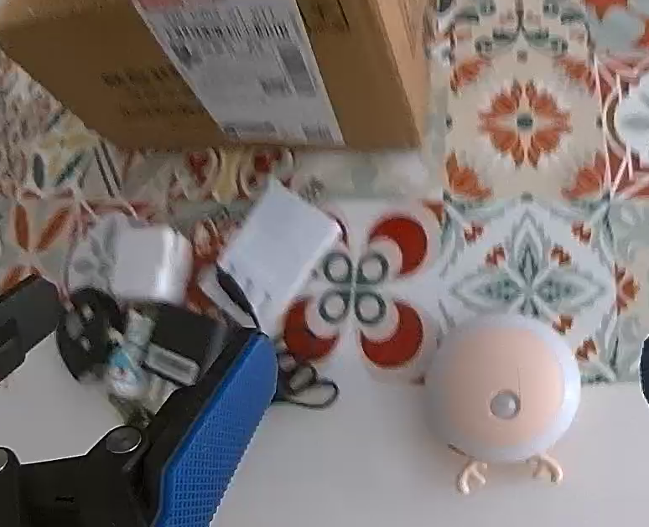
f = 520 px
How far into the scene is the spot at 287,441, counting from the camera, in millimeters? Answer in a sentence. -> Measured from the camera, the spot at 287,441 is 268 mm away.
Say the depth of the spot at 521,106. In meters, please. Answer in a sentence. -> From the viewpoint of this photo, the spot at 521,106 is 0.274 m away.
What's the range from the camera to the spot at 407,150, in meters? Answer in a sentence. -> The depth of the spot at 407,150 is 0.289 m.
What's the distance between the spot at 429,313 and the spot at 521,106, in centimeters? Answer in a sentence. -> The spot at 429,313 and the spot at 521,106 sit about 13.2 cm from each other.
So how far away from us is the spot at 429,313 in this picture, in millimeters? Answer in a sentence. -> Seen from the camera, the spot at 429,313 lies at a depth of 261 mm.
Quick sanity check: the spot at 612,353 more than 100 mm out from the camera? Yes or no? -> Yes
